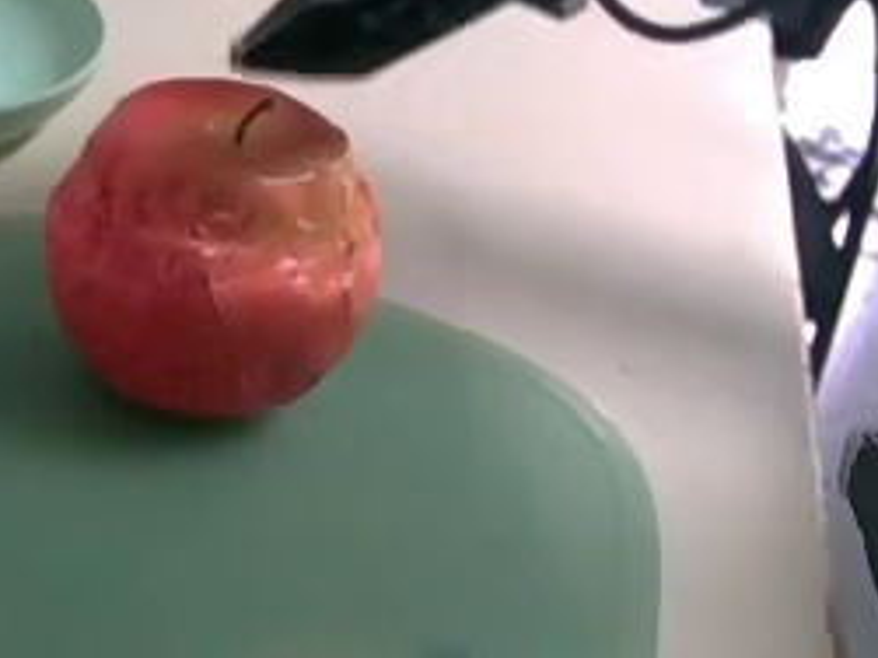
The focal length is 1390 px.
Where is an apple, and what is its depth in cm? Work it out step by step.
Location: (211, 246)
Opposite edges: (213, 78), (213, 418)
Size in pixels = 418 - 78 = 340 px
Actual size ≈ 7.5 cm
Distance from the camera = focal length · actual size / size in pixels = 1390 · 7.5 / 340 = 30.7 cm
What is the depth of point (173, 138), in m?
0.290
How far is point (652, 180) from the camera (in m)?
0.500
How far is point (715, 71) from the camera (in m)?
0.615
